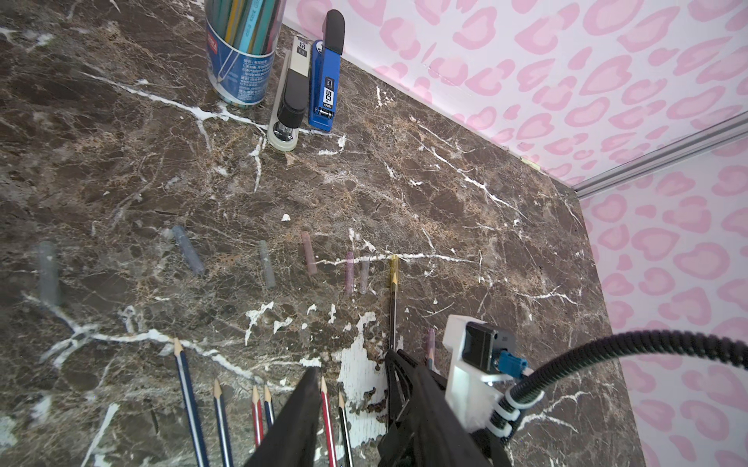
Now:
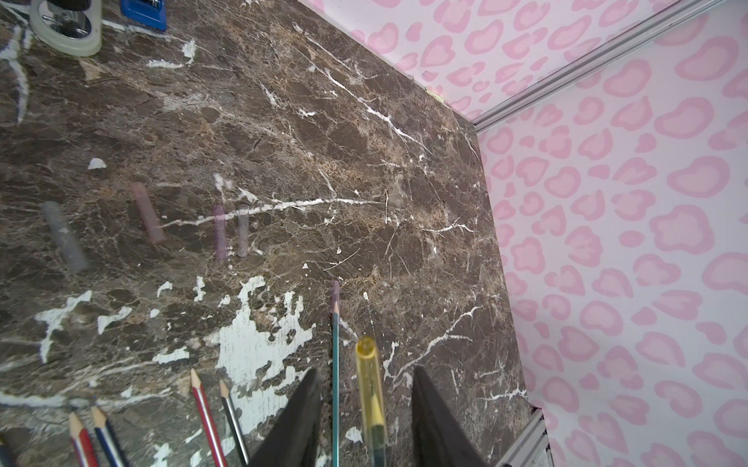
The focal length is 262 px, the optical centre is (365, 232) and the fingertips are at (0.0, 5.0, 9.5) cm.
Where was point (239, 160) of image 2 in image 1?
[365, 218]
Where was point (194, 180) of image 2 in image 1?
[336, 232]
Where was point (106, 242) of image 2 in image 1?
[284, 270]
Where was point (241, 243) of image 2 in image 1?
[362, 282]
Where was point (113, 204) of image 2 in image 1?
[291, 245]
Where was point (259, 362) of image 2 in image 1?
[367, 386]
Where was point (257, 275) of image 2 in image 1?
[371, 311]
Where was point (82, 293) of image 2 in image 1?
[269, 303]
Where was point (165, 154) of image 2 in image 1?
[322, 212]
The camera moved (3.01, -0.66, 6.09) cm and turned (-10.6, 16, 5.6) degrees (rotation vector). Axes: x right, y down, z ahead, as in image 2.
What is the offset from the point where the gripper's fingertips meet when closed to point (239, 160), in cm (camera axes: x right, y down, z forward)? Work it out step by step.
Match in image 1: (365, 218)
Lens distortion: small
Without the rotation = (365, 218) rotated by (10.6, -16, -5.6) degrees = (285, 170)
Parallax in x = 285 - 239 = 46 px
Pixels from centre = 285 - 365 = -80 px
Depth = (focal length * move right - pixels from centre * move ahead) / parallax = (262 * 3.01 - (-80) * 6.09) / 46 = (788.62 - (-487.2)) / 46 = 1275.82 / 46 = 27.7 cm
Right of the camera ~ -13.4 cm
Down from the camera ~ -7.2 cm
From the fingertips = (right, down, depth) - fingertips = (-13.4, -7.2, 27.7) - (0.0, 5.0, 9.5) = (-13.4, -12.2, 18.2) cm
Between the fingers? no
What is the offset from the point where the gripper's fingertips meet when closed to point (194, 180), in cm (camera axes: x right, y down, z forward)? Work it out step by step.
Match in image 1: (336, 232)
Lens distortion: small
Without the rotation = (336, 232) rotated by (10.6, -16, -5.6) degrees = (254, 188)
Parallax in x = 254 - 194 = 60 px
Pixels from centre = 254 - 365 = -111 px
Depth = (focal length * move right - pixels from centre * move ahead) / parallax = (262 * 3.01 - (-111) * 6.09) / 60 = (788.62 - (-675.99)) / 60 = 1464.61 / 60 = 24.4 cm
Right of the camera ~ -16.0 cm
Down from the camera ~ -4.5 cm
From the fingertips = (right, down, depth) - fingertips = (-16.0, -4.5, 24.4) - (0.0, 5.0, 9.5) = (-16.0, -9.5, 14.9) cm
Between the fingers? no
